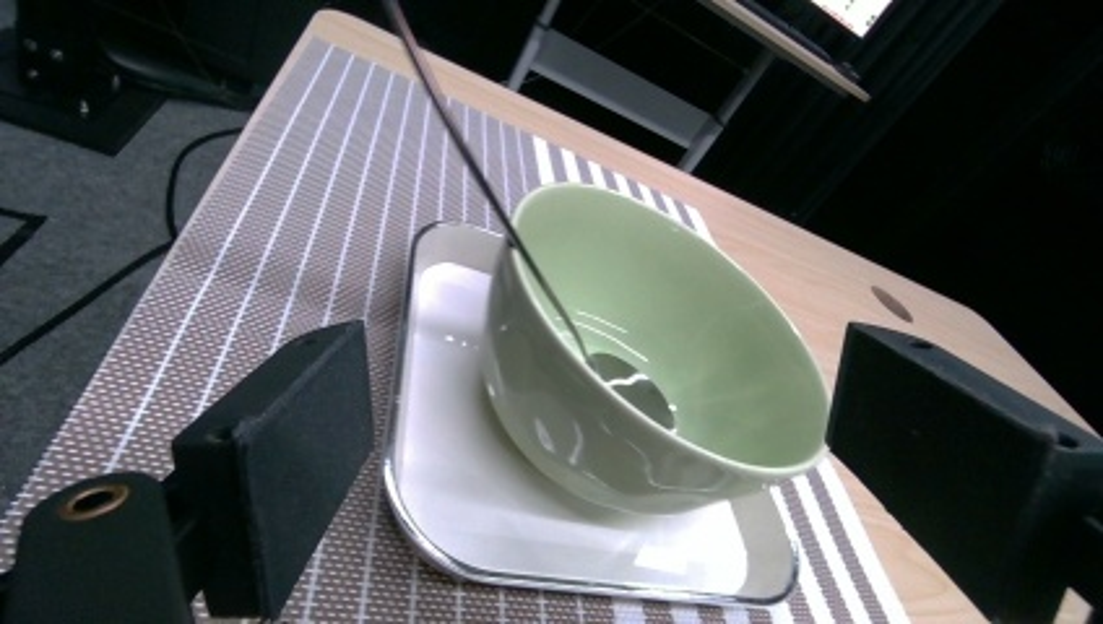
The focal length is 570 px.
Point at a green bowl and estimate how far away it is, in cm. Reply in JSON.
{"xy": [667, 310], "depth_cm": 23.8}
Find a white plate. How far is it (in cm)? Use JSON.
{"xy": [492, 523], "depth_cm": 17.3}
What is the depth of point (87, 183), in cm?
104.2
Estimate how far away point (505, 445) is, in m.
0.195
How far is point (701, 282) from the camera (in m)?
0.232
